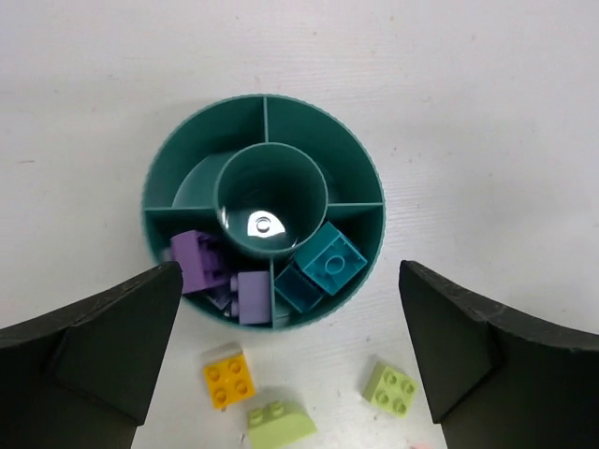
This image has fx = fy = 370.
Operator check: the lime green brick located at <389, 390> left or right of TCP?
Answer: right
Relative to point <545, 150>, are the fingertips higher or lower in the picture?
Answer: lower
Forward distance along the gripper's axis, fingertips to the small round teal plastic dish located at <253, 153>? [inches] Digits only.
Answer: 3
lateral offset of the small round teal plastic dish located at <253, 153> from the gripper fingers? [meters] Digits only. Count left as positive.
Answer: 0.02
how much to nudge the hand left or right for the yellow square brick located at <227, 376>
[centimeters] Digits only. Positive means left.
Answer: 5
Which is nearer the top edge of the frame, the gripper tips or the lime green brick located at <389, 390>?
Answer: the gripper tips
